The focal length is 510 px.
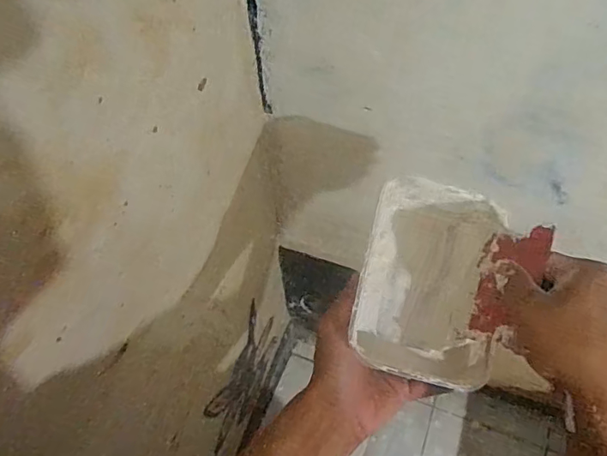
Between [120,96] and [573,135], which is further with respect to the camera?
[573,135]

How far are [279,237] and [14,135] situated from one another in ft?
2.296

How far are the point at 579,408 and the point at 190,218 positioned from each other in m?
0.407

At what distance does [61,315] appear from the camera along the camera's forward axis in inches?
14.94

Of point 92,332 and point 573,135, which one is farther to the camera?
point 573,135

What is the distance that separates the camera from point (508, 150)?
588 millimetres

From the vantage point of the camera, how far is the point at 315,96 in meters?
0.626

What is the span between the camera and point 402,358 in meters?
0.429

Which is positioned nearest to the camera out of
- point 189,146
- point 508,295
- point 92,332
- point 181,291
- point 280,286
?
point 508,295

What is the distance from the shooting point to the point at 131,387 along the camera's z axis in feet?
1.800

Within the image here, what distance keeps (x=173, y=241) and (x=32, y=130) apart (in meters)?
0.247

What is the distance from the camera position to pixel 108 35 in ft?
1.114

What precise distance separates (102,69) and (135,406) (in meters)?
0.389

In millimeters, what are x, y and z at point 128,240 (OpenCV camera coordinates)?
(-154, 11, 445)

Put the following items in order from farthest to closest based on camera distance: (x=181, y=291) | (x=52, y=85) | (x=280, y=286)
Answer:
1. (x=280, y=286)
2. (x=181, y=291)
3. (x=52, y=85)

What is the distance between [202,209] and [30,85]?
1.011 ft

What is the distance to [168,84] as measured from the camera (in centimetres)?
43.0

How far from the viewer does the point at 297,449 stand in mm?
383

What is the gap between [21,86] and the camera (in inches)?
11.14

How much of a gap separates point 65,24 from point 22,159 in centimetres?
8.5

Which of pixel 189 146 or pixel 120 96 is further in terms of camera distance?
pixel 189 146

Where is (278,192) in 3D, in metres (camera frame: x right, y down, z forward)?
(-0.043, -0.061, 0.865)

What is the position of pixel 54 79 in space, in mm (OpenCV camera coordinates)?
(-151, -90, 307)
